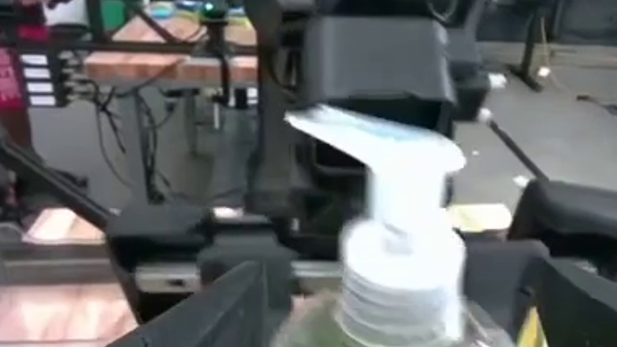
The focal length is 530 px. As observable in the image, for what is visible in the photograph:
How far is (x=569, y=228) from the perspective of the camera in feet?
0.56

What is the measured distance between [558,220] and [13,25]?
1.90 meters

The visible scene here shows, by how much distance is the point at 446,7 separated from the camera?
0.686 feet

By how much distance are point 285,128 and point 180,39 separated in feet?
4.23

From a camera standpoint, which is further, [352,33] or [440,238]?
[352,33]

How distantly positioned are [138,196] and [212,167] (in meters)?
0.82

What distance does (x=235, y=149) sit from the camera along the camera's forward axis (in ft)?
8.97

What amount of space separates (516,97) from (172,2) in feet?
9.28

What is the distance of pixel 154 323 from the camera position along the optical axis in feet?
0.26

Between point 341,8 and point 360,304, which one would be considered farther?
point 341,8

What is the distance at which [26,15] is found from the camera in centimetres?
172.9

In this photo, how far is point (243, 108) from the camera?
2.94m

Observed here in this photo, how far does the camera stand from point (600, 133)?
135.82 inches

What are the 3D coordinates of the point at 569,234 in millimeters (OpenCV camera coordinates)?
(90, 21, 171)

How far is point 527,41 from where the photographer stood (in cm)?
460.1

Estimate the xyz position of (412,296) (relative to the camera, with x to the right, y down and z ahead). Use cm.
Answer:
(2.1, 2.4, 10.2)

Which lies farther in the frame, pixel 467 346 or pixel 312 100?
pixel 312 100

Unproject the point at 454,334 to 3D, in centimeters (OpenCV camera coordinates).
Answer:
(3.2, 3.5, 11.0)

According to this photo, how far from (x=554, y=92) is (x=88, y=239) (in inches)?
168.31

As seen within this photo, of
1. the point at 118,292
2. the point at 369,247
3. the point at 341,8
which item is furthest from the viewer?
the point at 118,292

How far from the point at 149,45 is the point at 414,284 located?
5.767 ft

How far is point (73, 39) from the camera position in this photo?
5.691 ft

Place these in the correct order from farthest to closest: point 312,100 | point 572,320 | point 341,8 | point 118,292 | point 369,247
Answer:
point 118,292 > point 341,8 > point 312,100 > point 369,247 > point 572,320
